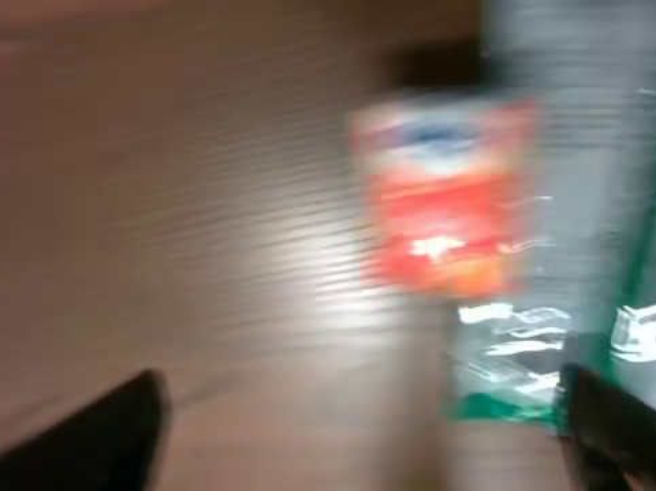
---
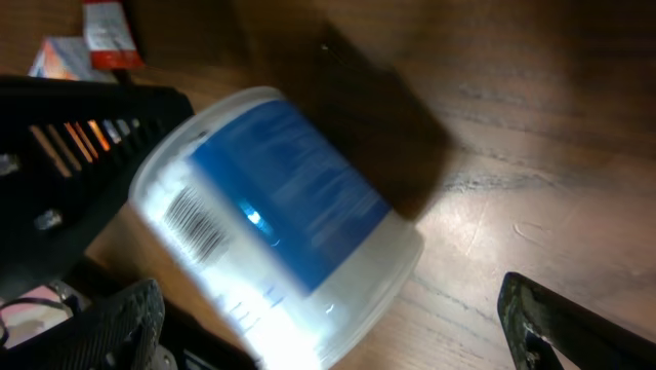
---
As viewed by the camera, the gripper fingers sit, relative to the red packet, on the right.
